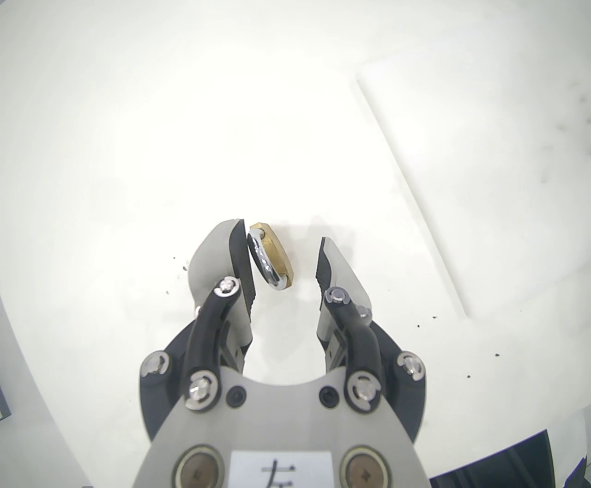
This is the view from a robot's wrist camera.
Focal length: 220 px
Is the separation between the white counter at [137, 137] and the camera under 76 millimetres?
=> no
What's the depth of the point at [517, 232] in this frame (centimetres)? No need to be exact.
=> 15 centimetres, roughly.
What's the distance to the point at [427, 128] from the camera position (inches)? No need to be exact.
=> The point at [427, 128] sits about 6 inches away.
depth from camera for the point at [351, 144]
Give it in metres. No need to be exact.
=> 0.16 metres from the camera.
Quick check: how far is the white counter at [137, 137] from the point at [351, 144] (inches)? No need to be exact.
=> That's roughly 7 inches.
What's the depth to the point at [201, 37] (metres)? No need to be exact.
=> Approximately 0.16 metres.
